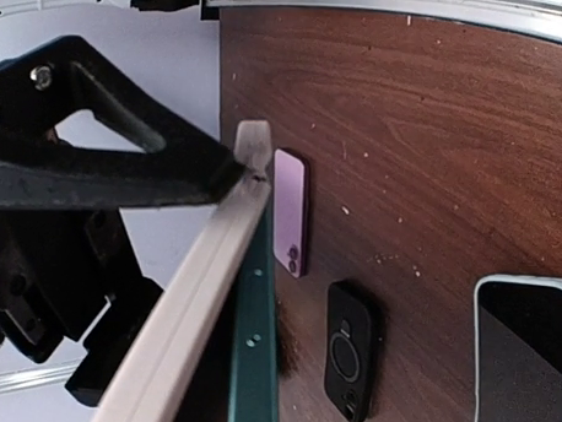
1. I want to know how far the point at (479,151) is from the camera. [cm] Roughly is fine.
Approximately 24 centimetres
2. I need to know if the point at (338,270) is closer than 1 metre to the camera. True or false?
True
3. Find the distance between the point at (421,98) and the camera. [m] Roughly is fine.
Approximately 0.28 metres
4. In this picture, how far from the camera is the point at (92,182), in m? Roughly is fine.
Approximately 0.08 metres
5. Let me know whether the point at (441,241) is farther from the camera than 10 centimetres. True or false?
True
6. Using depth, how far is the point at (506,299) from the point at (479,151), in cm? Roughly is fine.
Approximately 9 centimetres
